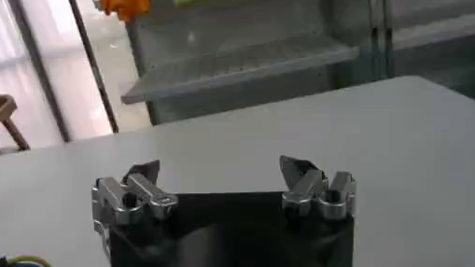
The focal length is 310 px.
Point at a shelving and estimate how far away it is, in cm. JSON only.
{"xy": [192, 75], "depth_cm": 126.0}
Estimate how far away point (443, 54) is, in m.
1.423
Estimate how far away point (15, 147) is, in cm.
172.4
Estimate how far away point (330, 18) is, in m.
1.410
